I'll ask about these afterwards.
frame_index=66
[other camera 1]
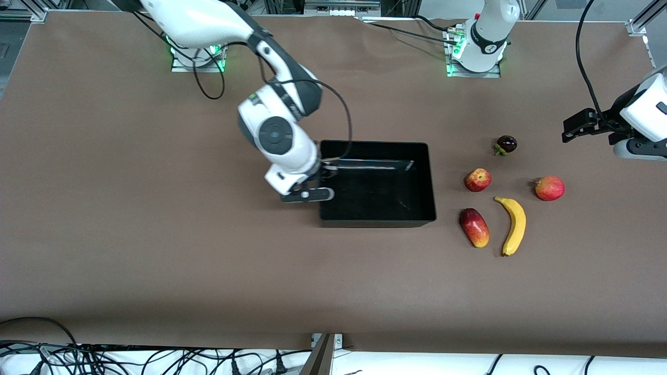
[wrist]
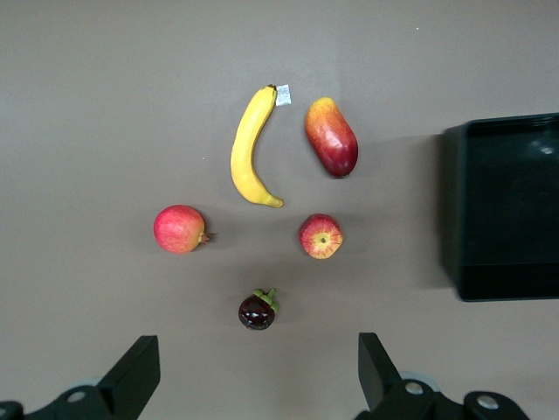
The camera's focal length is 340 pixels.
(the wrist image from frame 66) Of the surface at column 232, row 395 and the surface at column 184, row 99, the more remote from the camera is the surface at column 232, row 395.
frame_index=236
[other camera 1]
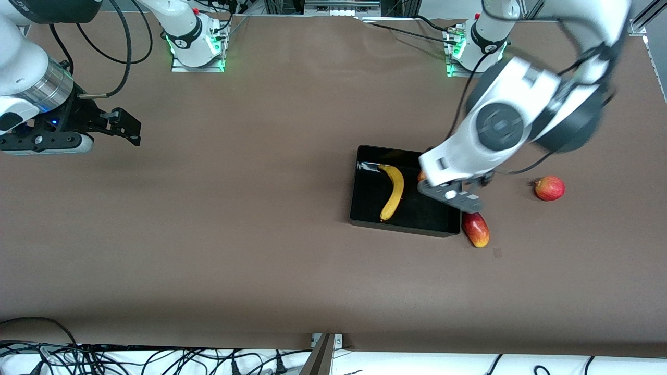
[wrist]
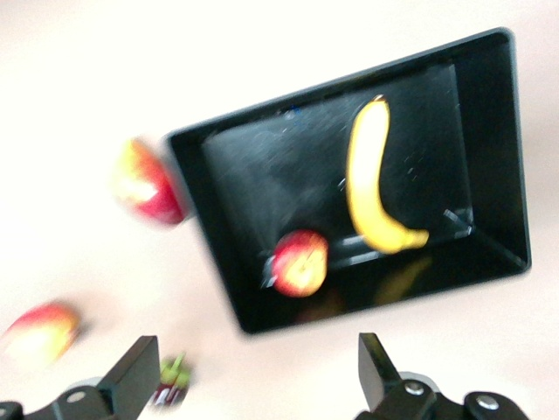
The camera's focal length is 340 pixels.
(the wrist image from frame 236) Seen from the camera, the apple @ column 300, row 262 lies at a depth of 40 centimetres.
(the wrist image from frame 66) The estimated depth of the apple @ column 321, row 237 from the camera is 52 centimetres.
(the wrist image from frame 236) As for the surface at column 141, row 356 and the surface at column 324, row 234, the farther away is the surface at column 324, row 234.
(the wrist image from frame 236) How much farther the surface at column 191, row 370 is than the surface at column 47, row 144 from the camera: 11 centimetres.
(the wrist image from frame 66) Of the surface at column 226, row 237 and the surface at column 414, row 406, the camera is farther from the surface at column 226, row 237.
